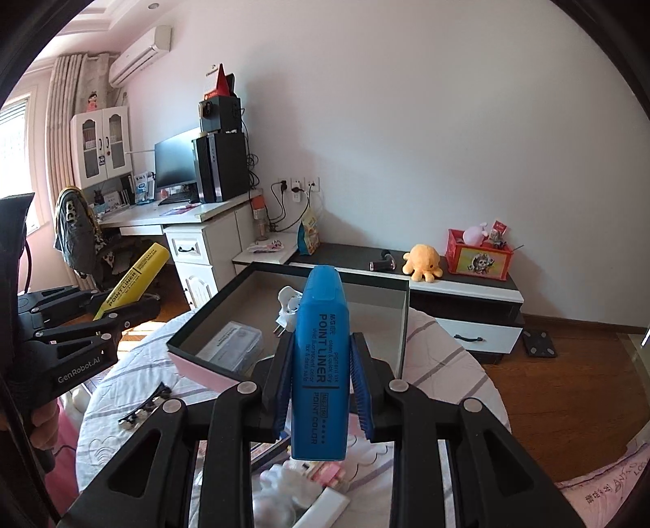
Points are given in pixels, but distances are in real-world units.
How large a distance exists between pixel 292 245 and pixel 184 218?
22.66 inches

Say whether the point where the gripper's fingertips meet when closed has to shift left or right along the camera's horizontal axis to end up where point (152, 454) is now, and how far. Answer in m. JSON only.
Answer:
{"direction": "left", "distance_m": 0.049}

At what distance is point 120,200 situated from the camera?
1.717 meters

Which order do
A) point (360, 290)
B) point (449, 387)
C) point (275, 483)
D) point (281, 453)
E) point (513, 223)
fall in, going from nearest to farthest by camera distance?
1. point (275, 483)
2. point (281, 453)
3. point (449, 387)
4. point (360, 290)
5. point (513, 223)

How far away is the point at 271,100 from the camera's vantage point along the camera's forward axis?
1.134 m

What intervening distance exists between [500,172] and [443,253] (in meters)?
0.569

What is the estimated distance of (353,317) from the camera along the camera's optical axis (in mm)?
382

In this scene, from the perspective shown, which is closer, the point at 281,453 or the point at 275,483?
the point at 275,483

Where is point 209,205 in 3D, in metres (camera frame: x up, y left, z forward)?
(0.362, 0.551, 1.129)

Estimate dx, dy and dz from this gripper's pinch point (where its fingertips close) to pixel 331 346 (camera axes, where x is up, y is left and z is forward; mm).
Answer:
(8, -4, -26)

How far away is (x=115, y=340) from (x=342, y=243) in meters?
1.360

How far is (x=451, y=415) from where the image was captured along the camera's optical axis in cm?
6.3

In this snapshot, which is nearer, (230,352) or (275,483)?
(275,483)

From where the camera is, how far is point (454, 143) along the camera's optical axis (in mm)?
980

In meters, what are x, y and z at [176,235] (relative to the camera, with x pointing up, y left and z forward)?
(0.211, 0.708, 1.077)

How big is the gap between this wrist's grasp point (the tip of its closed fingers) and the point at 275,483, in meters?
0.129

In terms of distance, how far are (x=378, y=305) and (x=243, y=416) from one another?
14.14 inches

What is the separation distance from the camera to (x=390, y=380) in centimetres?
8.1

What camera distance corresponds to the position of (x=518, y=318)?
3.044ft

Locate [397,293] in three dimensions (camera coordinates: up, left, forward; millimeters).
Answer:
(-25, -123, 384)

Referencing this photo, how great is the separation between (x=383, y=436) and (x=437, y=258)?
3.658 ft

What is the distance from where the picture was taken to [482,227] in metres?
1.009

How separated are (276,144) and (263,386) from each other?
1437 mm

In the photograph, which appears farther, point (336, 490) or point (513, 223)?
point (513, 223)

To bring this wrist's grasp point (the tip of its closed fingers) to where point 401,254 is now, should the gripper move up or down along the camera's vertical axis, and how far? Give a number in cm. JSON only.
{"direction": "up", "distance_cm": 15.8}

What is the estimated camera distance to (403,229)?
1281 mm

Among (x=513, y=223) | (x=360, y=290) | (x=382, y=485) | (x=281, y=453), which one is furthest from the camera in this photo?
(x=513, y=223)
